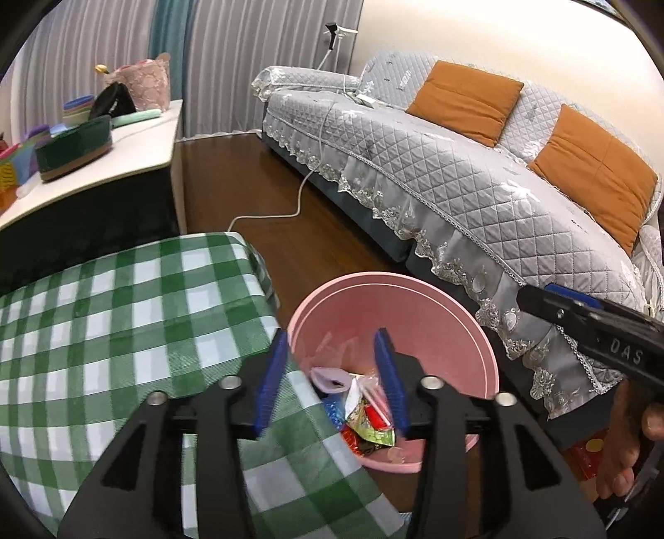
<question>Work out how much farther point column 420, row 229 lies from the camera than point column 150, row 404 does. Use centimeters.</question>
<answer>55.7cm</answer>
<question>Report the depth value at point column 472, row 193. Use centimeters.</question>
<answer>45.5cm</answer>
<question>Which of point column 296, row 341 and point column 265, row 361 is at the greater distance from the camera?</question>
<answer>point column 296, row 341</answer>
